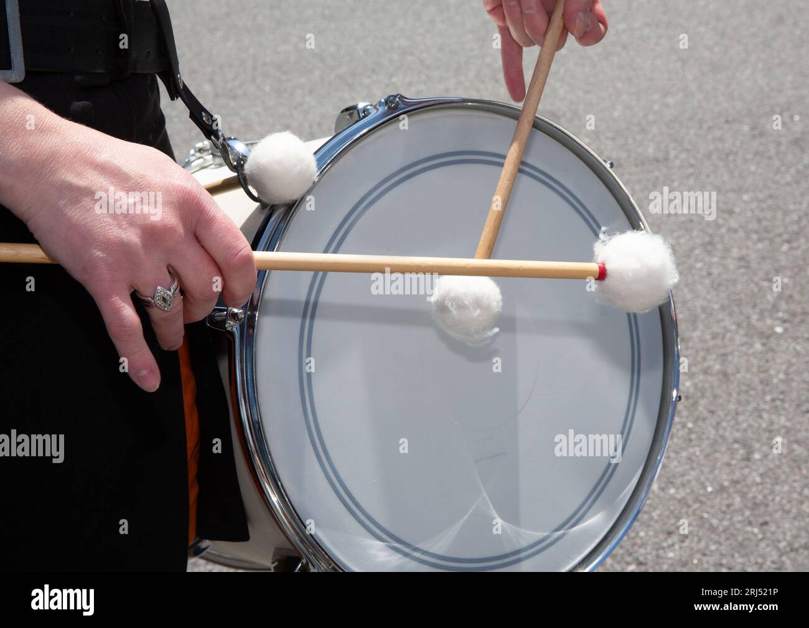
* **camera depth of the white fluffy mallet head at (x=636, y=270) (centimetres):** 96
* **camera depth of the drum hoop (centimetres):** 94
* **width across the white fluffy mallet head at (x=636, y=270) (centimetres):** 6
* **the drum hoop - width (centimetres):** 39
